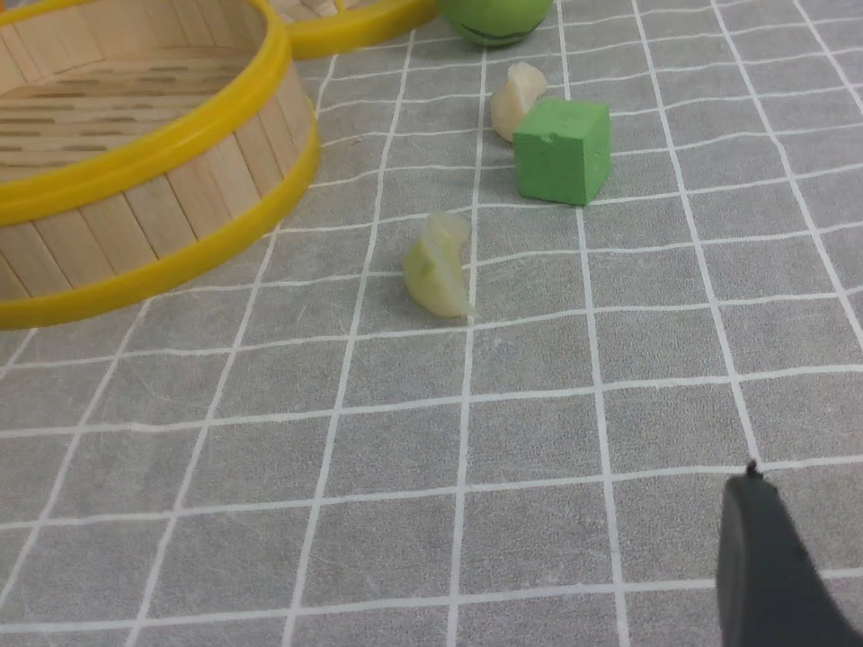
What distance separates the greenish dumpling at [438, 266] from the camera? Depth: 329 mm.
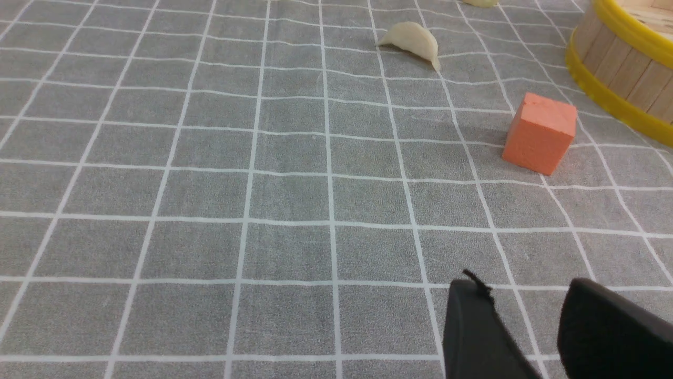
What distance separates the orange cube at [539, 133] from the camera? Depth: 305 mm.
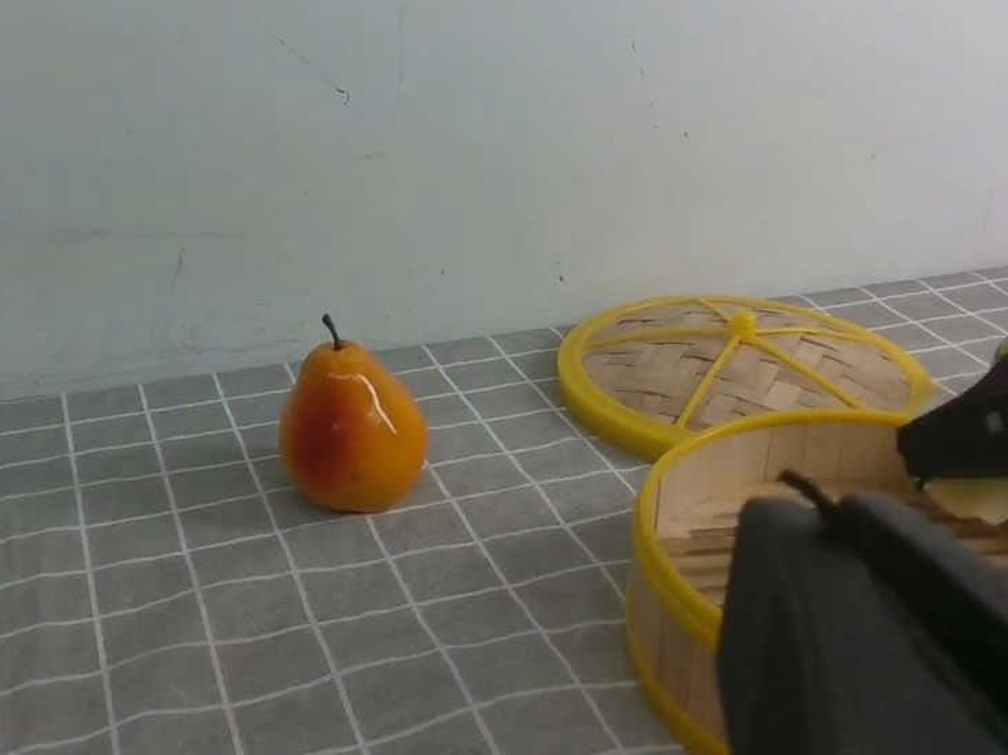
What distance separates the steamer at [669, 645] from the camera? Depth: 476 mm.
